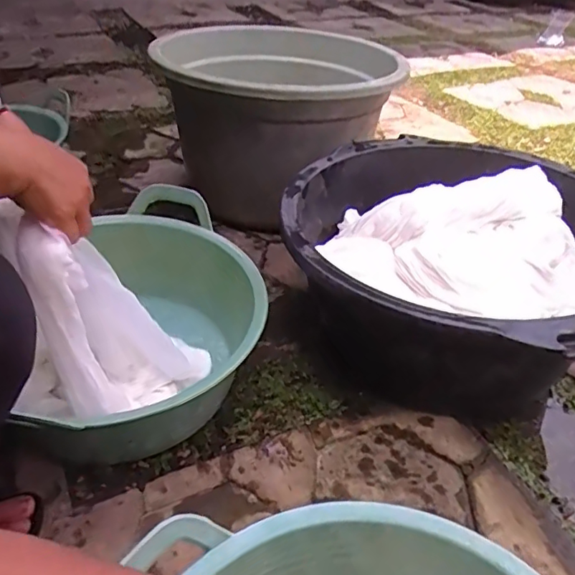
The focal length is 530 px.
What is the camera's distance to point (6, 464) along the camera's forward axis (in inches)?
24.11

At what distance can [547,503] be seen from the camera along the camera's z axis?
662 millimetres

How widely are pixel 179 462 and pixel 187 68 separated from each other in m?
0.93

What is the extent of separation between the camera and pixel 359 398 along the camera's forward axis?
2.554ft

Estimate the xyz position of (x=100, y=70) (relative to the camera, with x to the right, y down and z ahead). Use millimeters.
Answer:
(-587, -682, 1666)

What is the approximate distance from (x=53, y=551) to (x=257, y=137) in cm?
89.6

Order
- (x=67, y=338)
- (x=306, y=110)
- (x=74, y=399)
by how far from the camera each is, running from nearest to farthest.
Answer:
(x=67, y=338), (x=74, y=399), (x=306, y=110)

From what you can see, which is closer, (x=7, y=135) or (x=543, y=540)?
(x=7, y=135)

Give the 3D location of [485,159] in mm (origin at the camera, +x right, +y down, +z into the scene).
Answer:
(365, -235, 974)

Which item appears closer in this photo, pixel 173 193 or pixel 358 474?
pixel 358 474

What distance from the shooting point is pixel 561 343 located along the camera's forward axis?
0.56m

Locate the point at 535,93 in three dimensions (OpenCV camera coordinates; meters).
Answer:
(0.876, -0.684, 1.868)

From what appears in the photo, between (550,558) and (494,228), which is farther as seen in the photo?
(494,228)

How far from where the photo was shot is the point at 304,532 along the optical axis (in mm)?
468

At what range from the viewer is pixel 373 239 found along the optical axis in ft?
2.62

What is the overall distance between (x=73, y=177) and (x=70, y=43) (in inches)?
66.71

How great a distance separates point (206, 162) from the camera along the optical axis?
3.698 feet

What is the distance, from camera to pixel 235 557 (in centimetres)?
44.7

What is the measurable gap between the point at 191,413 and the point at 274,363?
0.659ft

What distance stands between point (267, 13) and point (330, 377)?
215.5cm

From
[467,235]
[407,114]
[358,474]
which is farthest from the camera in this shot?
[407,114]

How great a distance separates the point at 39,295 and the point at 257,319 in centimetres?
26.4

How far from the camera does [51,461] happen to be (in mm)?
635
